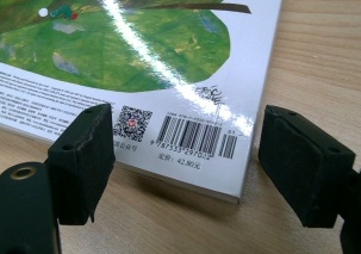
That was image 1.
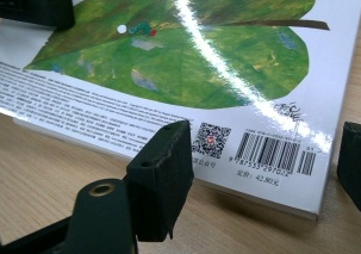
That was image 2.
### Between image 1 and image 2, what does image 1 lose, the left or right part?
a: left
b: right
a

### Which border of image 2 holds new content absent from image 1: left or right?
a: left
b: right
a

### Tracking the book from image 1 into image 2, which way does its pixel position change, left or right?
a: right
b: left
a

